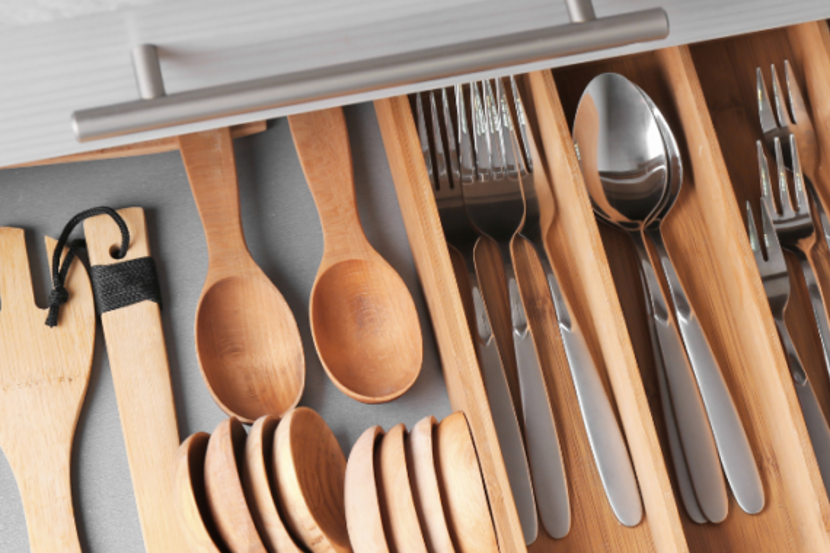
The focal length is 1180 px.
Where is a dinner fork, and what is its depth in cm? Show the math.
Location: (500, 233)
Opposite edges: (476, 85), (556, 537)
Span in pixels = sqrt((556 - 476)^2 + (537 - 85)^2) = 459 px
Actual span ≈ 19.8 cm
Distance = focal length * actual span / span in pixels = 1180 * 19.8 / 459 = 50.9 cm
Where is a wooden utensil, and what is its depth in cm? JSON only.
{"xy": [40, 466], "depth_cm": 49.4}
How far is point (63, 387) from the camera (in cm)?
50.4
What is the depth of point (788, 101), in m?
0.527
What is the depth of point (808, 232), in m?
0.518
